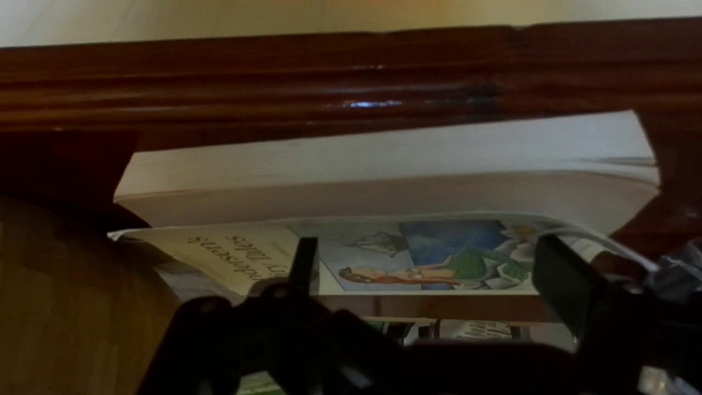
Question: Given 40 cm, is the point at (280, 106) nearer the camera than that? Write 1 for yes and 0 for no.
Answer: 1

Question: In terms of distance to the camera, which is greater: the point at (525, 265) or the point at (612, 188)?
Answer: the point at (525, 265)

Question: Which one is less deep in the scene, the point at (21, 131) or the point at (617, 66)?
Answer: the point at (617, 66)

